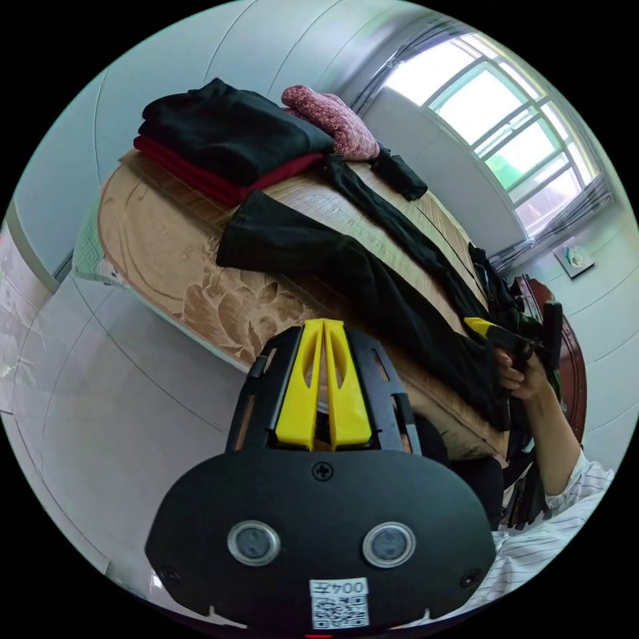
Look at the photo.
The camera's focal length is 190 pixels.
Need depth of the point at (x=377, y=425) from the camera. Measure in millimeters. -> I'd say 64 millimeters.
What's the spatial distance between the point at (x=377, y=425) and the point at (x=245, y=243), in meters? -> 0.213 meters
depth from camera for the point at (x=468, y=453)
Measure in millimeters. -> About 513 millimeters.
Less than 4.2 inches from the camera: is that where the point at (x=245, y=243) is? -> no
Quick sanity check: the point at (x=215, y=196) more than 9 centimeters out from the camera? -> yes
